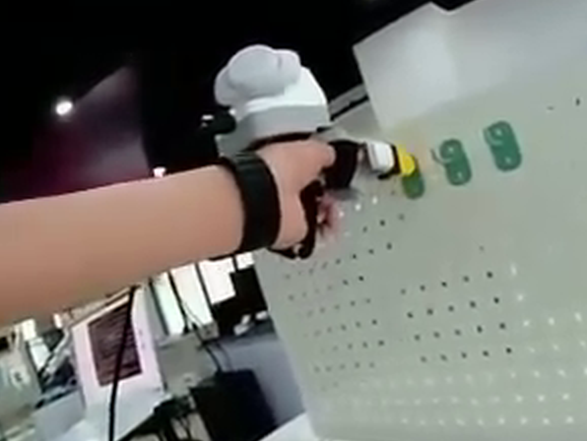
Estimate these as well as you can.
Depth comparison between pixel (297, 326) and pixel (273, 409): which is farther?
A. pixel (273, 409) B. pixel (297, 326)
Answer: A
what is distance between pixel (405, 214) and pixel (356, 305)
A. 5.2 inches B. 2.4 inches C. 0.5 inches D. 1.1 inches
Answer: A
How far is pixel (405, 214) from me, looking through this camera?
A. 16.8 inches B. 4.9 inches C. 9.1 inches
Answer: A
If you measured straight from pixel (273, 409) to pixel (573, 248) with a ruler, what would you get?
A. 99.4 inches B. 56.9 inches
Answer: A
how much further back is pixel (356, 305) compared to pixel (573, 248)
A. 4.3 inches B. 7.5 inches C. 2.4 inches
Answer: B
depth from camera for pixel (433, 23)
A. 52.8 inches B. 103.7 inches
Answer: B
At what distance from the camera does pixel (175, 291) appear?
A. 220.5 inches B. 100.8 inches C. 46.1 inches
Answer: A
